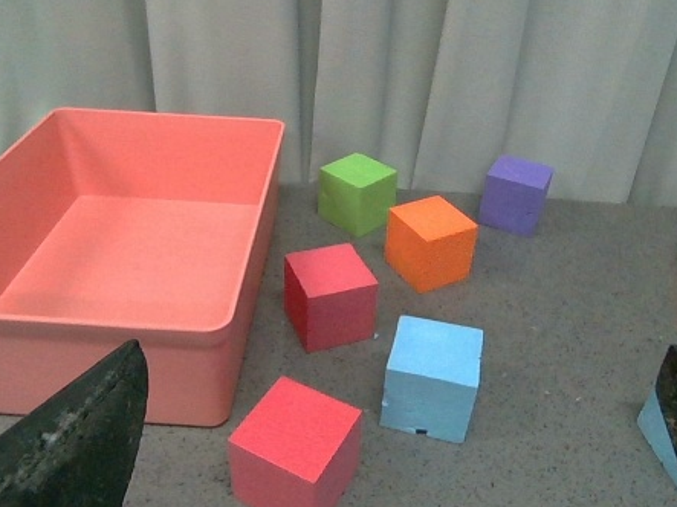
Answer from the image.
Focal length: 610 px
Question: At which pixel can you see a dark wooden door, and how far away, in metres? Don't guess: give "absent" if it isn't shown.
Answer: absent

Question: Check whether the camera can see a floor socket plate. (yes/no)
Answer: No.

